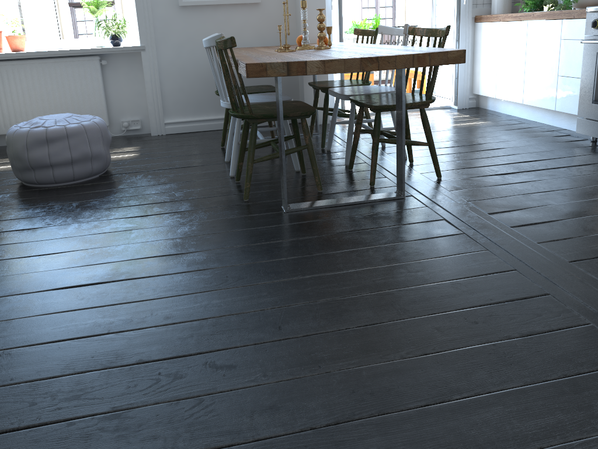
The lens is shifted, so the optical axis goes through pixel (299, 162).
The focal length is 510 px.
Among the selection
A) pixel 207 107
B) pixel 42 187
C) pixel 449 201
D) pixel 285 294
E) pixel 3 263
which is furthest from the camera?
pixel 207 107

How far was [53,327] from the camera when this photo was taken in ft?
5.18

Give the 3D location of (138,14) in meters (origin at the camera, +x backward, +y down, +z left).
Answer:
(-4.24, -1.22, 1.32)

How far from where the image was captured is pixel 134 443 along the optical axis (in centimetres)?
111

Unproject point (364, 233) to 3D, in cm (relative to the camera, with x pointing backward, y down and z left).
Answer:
(-217, 30, -27)

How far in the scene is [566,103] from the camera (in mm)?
3812

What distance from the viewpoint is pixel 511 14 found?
14.2 feet

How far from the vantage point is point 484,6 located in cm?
488

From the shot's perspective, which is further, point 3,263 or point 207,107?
point 207,107

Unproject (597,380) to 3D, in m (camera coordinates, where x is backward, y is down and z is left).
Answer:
(-1.23, 0.52, -0.72)

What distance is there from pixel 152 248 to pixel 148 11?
273 cm

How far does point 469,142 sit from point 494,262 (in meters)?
1.94

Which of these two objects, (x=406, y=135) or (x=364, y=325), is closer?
(x=364, y=325)

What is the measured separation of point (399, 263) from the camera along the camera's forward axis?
188cm

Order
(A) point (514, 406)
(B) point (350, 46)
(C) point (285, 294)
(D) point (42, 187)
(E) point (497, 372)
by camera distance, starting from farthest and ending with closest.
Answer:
1. (B) point (350, 46)
2. (D) point (42, 187)
3. (C) point (285, 294)
4. (E) point (497, 372)
5. (A) point (514, 406)

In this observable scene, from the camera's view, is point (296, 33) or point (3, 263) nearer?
point (3, 263)

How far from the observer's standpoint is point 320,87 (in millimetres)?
3601

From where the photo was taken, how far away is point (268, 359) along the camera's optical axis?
1371mm

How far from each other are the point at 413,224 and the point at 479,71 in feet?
10.3

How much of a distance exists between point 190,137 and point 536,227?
9.69 ft

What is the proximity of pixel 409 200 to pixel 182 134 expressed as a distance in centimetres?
253

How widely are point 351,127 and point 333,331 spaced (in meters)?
1.85

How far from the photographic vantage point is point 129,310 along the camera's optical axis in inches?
65.1
